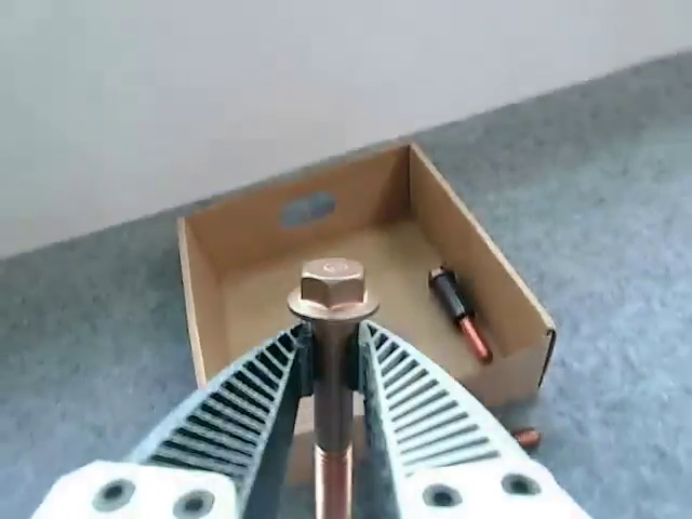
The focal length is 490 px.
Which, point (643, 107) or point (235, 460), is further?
point (643, 107)

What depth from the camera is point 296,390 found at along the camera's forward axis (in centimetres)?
11.2

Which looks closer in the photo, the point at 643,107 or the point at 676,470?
the point at 676,470

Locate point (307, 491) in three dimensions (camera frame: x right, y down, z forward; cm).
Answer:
(-1.7, 13.1, 27.3)

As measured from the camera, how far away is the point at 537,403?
296mm

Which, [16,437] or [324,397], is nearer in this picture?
[324,397]

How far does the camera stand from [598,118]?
1.633ft

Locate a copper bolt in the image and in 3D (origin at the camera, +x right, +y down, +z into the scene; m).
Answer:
(333, 293), at (-0.001, 0.009, 0.112)

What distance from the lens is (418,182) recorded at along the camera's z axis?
374 millimetres

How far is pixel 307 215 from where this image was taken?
0.387m

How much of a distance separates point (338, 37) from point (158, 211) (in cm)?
22.1

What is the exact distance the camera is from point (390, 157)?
1.213 ft

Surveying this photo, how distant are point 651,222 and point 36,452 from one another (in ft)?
1.533

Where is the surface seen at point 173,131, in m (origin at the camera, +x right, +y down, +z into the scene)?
(-0.137, -0.103, 0.410)

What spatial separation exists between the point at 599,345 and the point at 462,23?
295 mm

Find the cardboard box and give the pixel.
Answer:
(202, 304)

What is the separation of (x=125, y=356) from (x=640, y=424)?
1.086ft

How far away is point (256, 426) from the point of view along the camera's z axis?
0.092 meters

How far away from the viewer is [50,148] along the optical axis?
0.387 metres
